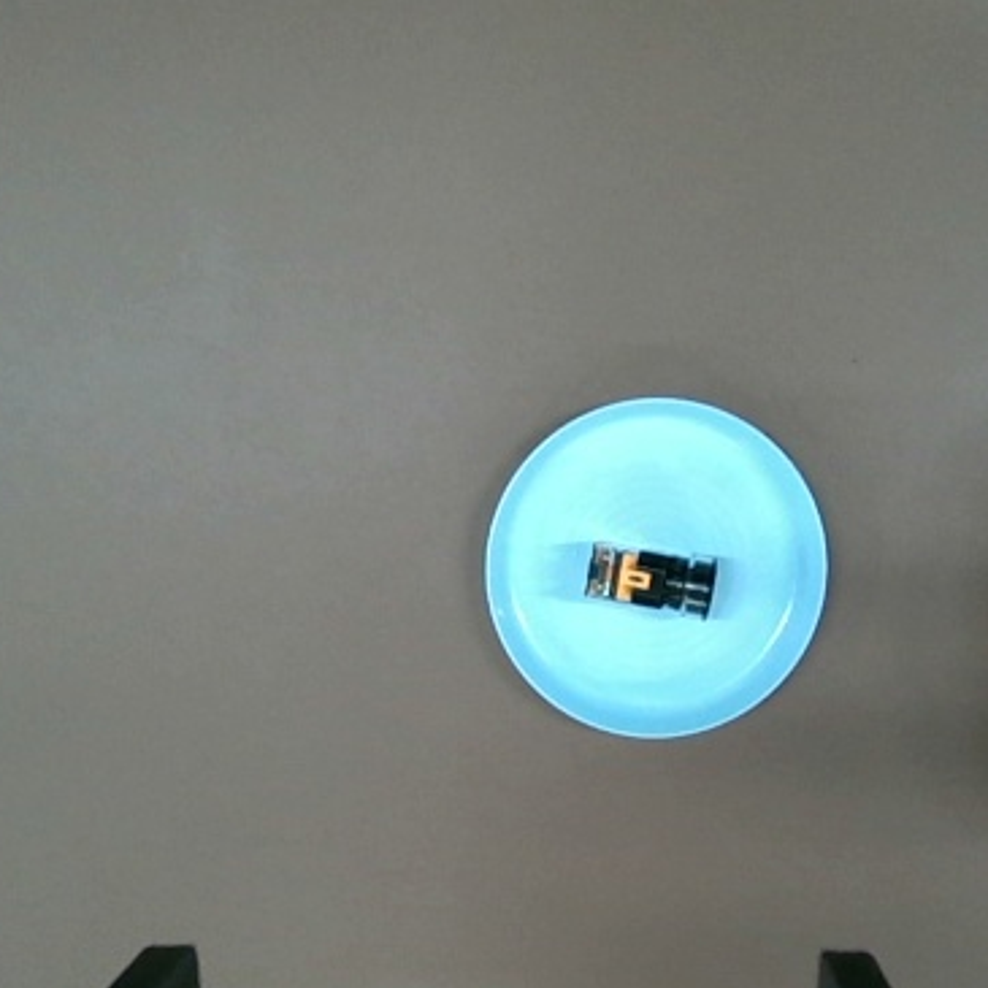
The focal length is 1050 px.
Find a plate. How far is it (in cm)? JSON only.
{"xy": [669, 477], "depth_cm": 58.0}
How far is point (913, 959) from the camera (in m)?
0.621
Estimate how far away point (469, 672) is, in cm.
59.8
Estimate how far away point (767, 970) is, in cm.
62.2
